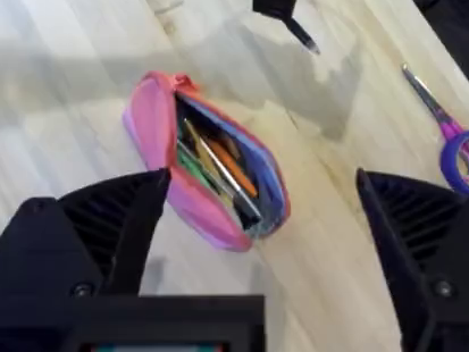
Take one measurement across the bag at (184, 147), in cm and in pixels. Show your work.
True size: about 21.6 cm
Opposite edges: (131, 99), (275, 228)
Size in the image = sqrt((275 - 131)^2 + (228 - 99)^2) = 193 px
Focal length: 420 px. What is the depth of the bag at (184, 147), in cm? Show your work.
Depth = focal length * true size / size in the image = 420 * 21.6 / 193 = 47.0 cm
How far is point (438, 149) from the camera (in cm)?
61.6
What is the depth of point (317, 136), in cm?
56.3
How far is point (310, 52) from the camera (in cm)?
60.0
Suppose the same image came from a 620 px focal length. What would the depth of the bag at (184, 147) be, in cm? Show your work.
Depth = focal length * true size / size in the image = 620 * 21.6 / 193 = 69.4 cm
